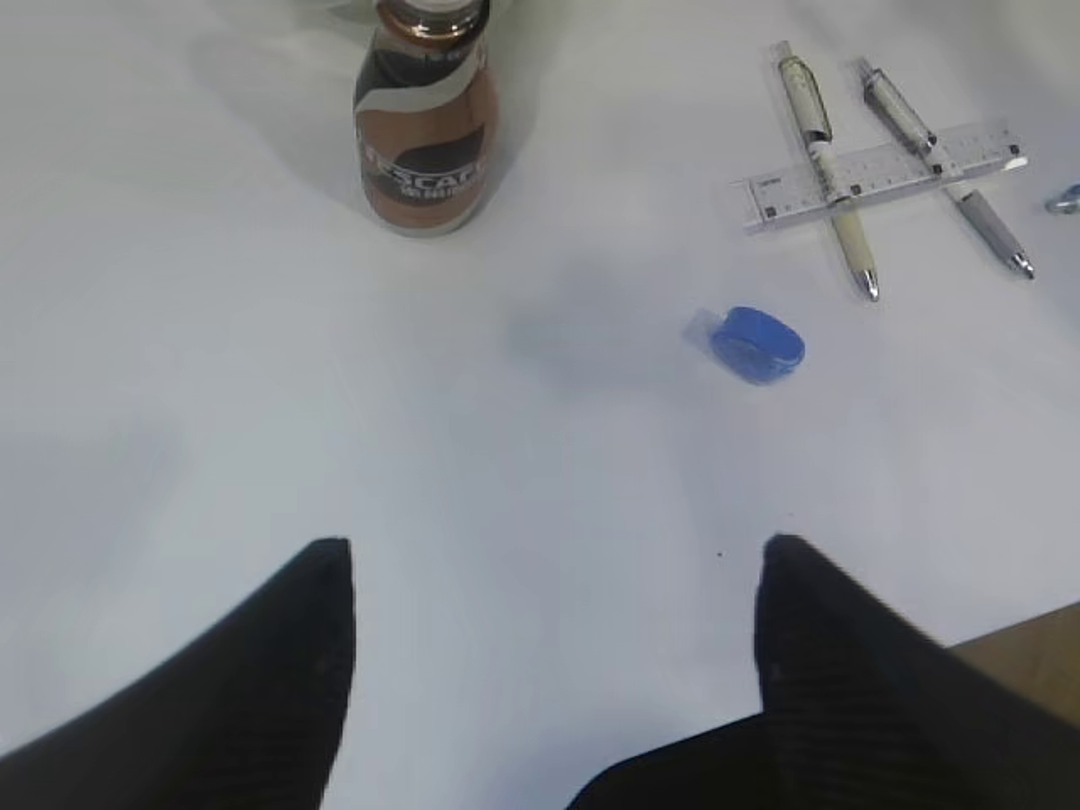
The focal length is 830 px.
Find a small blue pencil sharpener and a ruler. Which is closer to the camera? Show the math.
Small blue pencil sharpener: at (760, 346), depth ≈ 37.4 cm
Ruler: at (886, 172), depth ≈ 44.1 cm
Comparison: 37.4 < 44.1
Answer: small blue pencil sharpener
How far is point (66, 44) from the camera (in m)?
0.395
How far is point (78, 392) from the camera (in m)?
0.357
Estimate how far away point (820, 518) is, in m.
0.396
